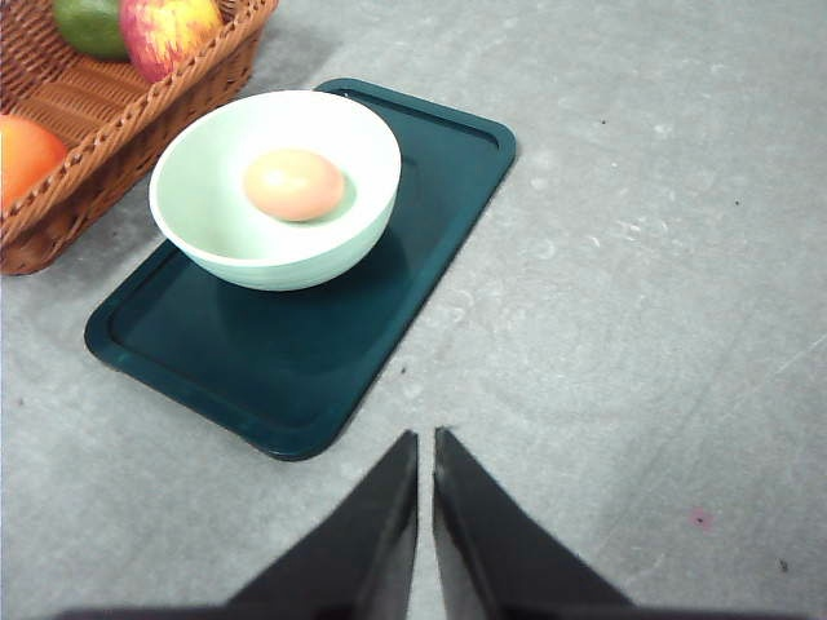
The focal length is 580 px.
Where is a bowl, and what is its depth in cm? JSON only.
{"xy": [246, 246], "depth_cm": 34.8}
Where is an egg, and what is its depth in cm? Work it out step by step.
Pixel: (291, 184)
Opposite edges: (243, 185), (344, 185)
Size in the image = 344 − 243 = 101 px
Real size ≈ 5.9 cm
Distance from the camera = focal length × real size ÷ size in the image = 580 × 5.9 ÷ 101 = 33.9 cm
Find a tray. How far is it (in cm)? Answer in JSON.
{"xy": [279, 367], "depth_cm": 31.4}
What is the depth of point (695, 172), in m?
0.39
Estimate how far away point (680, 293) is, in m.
0.34
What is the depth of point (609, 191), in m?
0.38
